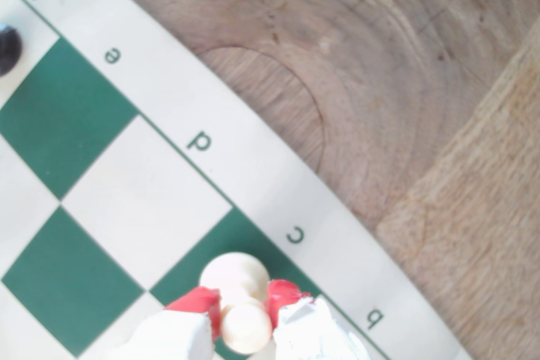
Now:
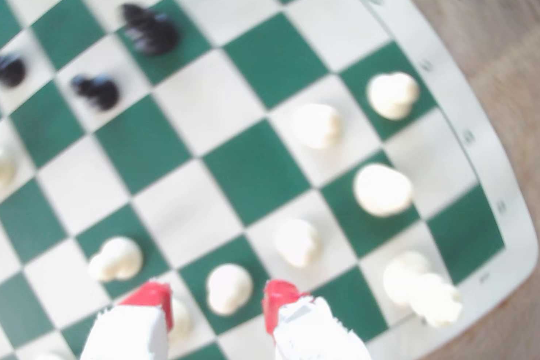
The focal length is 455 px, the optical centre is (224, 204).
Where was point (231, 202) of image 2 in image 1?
out of view
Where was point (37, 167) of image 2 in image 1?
out of view
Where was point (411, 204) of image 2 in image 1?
out of view
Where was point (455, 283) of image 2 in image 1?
out of view
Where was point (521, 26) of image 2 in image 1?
[470, 81]
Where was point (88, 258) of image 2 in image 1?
out of view
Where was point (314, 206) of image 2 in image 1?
out of view
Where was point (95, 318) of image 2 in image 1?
out of view
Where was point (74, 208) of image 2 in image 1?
out of view
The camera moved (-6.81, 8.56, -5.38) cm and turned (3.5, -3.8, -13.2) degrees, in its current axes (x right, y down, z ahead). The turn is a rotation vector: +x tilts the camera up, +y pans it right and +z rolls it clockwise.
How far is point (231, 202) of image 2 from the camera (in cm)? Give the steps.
In image 1: out of view, so can't triangulate
Depth by eye ≈ 19.3 cm
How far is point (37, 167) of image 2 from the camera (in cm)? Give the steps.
In image 1: out of view, so can't triangulate
Depth by eye ≈ 20.1 cm
